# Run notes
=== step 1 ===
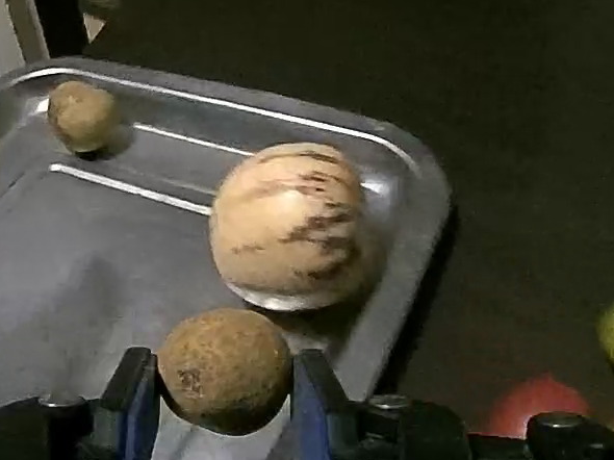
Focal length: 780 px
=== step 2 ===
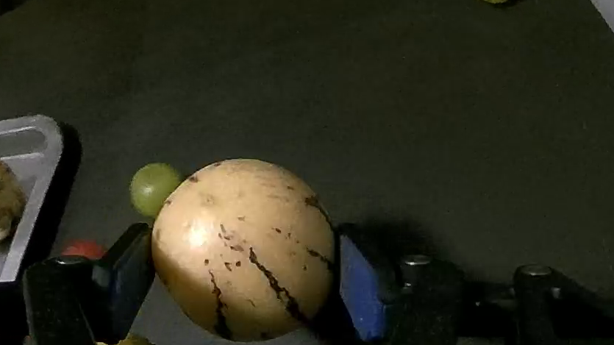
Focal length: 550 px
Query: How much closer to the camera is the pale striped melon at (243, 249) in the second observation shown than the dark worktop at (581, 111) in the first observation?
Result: 17.6 cm.
